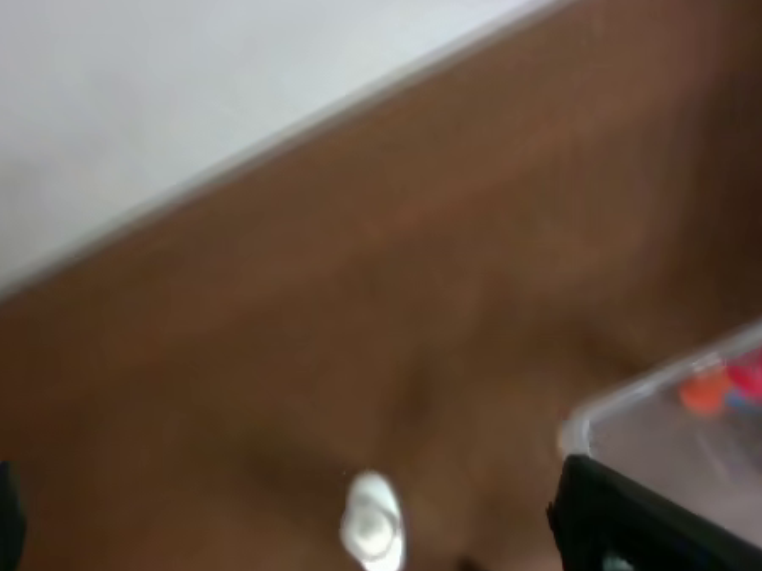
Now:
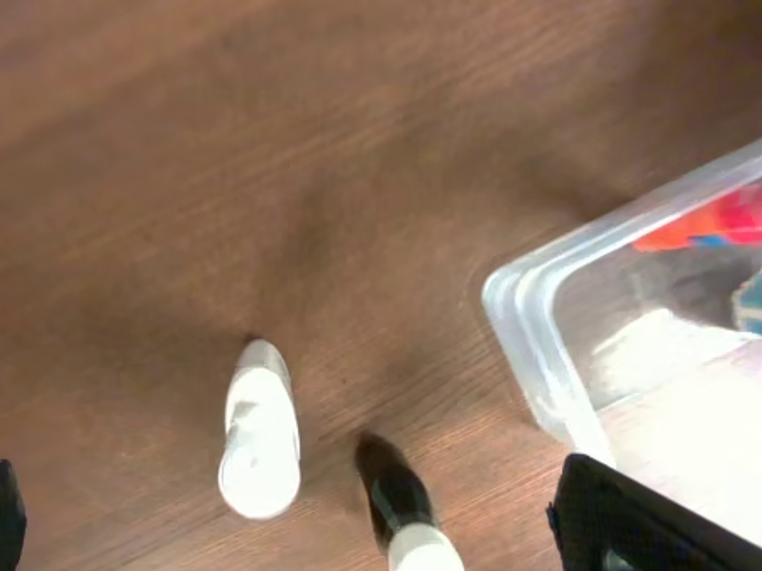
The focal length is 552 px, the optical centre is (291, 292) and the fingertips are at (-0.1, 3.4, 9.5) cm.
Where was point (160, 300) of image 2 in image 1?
[303, 441]
